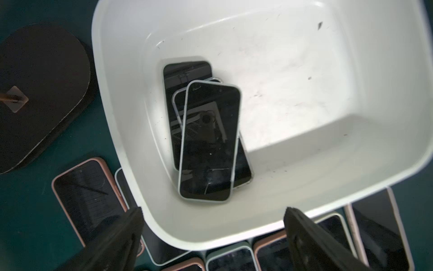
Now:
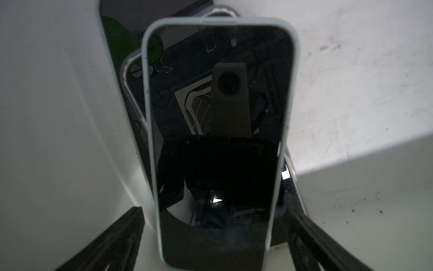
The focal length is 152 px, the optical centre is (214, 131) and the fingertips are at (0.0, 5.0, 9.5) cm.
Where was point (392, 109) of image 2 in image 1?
[284, 123]
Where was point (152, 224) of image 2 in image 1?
[171, 176]
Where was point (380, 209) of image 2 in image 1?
[286, 170]
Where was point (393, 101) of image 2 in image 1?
[284, 119]
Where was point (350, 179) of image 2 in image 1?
[271, 155]
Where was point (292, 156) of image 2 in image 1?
[245, 142]
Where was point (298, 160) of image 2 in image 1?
[248, 144]
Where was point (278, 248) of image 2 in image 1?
[238, 187]
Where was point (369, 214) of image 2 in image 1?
[281, 173]
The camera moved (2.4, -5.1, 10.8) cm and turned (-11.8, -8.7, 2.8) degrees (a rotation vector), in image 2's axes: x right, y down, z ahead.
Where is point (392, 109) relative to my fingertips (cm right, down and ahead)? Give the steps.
Match in image 1: (284, 123)
Lens distortion: small
Corrected for the turn = (284, 123) rotated by (11.8, 8.7, -2.8) degrees = (316, 84)
Disparity in x = 316 - 392 = -76 px
Pixels from centre = 316 - 214 = 102 px
Depth = (focal length · move right - pixels from centre · move ahead) / disparity = (152 · 2.4 - 102 · 10.8) / (-76) = (364.8 - 1101.6) / (-76) = -736.8 / (-76) = 9.7 cm
Right of the camera ≈ 11.5 cm
Down from the camera ≈ -1.3 cm
Offset = (right, down, depth) - fingertips = (11.5, -1.3, 9.7) - (0.0, 5.0, 9.5) = (11.5, -6.3, 0.2) cm
Is that point where the fingertips would close? no
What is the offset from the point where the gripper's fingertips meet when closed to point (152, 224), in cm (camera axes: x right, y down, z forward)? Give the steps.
Match in image 1: (171, 176)
Lens distortion: small
Corrected for the turn = (171, 176) rotated by (11.8, 8.7, -2.8) degrees = (198, 144)
Disparity in y = 144 - 224 = -80 px
Pixels from centre = 144 - 131 = 13 px
Depth = (focal length · move down - pixels from centre · move ahead) / disparity = (152 · (-5.1) - 13 · 10.8) / (-80) = (-775.2 - 140.4) / (-80) = -915.6 / (-80) = 11.4 cm
Right of the camera ≈ -4.7 cm
Down from the camera ≈ 6.5 cm
Offset = (right, down, depth) - fingertips = (-4.7, 6.5, 11.4) - (0.0, 5.0, 9.5) = (-4.7, 1.5, 1.9) cm
Is that point where the fingertips would close? no
